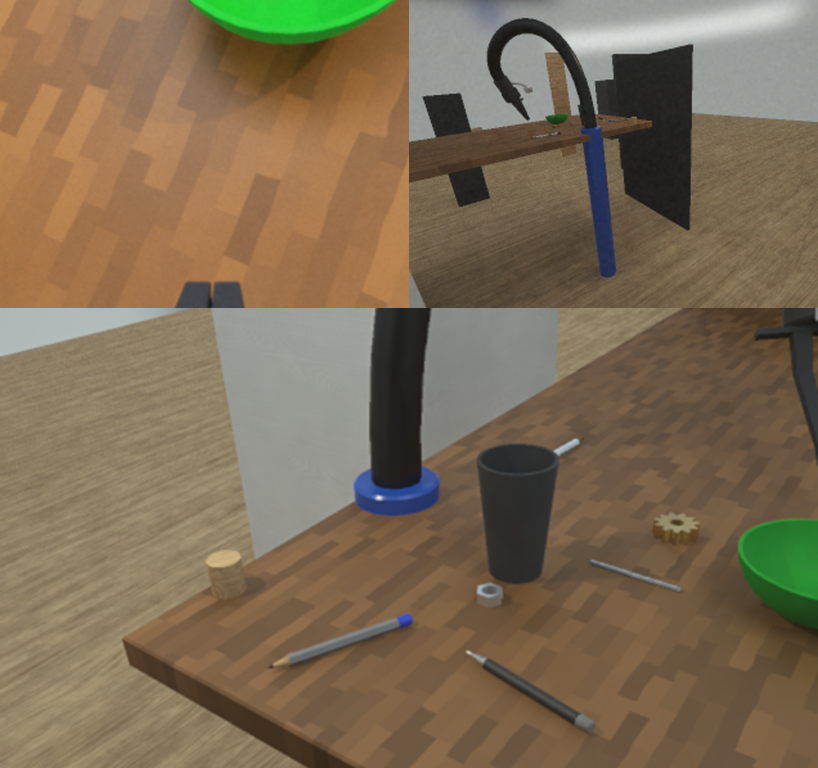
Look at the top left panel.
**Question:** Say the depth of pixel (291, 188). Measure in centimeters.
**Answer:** approximately 17.9 centimeters

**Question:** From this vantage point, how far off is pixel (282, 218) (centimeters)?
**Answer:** approximately 17.6 centimeters

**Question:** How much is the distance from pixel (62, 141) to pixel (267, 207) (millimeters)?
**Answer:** approximately 114 millimeters

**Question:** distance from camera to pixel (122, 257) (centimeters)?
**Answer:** approximately 18.7 centimeters

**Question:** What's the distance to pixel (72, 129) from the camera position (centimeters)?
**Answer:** approximately 20.8 centimeters

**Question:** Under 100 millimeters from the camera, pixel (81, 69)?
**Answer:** no

